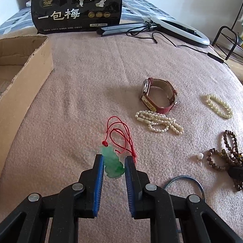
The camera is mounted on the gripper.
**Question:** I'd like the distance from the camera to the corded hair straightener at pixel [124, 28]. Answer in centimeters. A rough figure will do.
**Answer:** The corded hair straightener at pixel [124, 28] sits about 32 centimeters away.

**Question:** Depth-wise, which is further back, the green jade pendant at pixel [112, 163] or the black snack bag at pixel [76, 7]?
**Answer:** The black snack bag.

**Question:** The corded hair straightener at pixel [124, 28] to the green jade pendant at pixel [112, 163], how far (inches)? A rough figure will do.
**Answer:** The distance is about 14 inches.

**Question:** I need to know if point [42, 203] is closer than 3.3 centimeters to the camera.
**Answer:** Nope

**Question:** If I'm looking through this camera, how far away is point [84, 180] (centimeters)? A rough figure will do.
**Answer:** Depth: 8 centimeters.

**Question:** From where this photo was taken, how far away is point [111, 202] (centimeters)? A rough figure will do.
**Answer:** About 13 centimeters from the camera.

